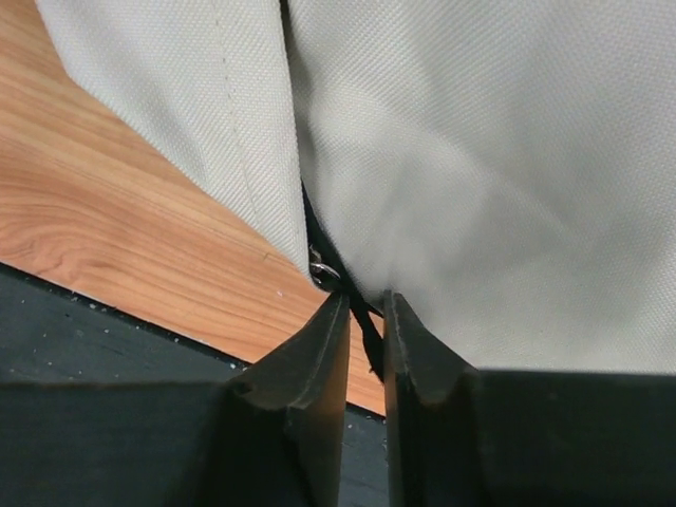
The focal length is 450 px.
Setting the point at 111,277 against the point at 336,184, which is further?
the point at 111,277

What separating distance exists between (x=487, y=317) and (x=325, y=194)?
0.06 meters

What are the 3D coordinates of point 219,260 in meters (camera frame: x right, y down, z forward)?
(-0.047, 0.003, 0.182)

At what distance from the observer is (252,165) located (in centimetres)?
12.1

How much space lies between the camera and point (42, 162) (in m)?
0.17

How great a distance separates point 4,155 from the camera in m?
0.17

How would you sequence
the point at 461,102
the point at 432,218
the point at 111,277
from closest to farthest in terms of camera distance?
the point at 461,102 < the point at 432,218 < the point at 111,277

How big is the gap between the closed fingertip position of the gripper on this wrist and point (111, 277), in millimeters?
104

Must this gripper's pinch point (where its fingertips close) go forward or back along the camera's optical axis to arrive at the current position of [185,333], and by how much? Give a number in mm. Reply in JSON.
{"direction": "forward", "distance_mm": 48}

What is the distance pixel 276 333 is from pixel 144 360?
0.06m

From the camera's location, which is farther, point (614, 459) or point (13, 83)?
point (13, 83)

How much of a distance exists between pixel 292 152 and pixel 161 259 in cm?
9.2

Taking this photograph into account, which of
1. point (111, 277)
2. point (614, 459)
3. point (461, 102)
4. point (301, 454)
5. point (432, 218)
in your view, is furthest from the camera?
point (111, 277)

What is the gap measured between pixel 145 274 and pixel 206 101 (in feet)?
0.33

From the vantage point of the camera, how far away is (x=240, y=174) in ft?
0.40

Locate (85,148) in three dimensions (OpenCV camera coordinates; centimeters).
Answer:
(-9.2, -3.8, 16.9)

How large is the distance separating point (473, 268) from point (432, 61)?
6.2cm

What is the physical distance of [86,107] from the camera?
6.43 inches

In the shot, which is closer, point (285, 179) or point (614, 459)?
point (614, 459)

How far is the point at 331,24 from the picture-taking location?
11.0cm

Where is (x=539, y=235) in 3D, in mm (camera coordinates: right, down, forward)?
(56, -5, 123)

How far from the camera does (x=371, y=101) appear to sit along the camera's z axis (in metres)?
0.12

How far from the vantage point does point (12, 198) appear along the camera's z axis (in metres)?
0.18

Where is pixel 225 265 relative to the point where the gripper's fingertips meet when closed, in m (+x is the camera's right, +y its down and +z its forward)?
(-0.048, -0.012, 0.033)

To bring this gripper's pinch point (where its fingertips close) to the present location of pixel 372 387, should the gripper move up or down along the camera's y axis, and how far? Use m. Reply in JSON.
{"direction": "down", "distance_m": 0.042}

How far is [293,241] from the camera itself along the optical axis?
134mm

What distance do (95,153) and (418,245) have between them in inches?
4.81
